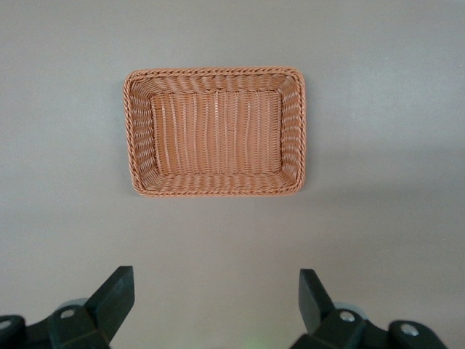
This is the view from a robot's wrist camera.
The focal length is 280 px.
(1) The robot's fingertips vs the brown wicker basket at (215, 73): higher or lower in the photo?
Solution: lower
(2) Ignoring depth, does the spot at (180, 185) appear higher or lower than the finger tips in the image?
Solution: higher
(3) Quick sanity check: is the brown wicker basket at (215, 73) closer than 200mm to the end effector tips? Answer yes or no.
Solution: no
